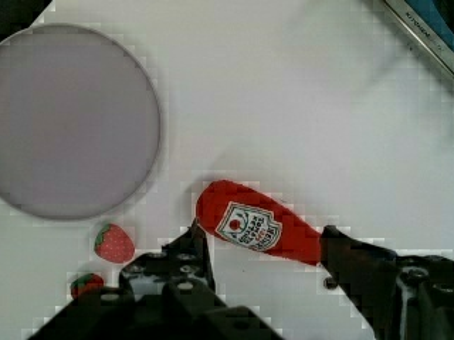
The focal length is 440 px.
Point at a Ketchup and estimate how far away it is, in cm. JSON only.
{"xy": [257, 224], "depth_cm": 52.2}
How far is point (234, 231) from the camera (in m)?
0.52
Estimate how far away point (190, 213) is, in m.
0.54
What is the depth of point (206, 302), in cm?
10.3
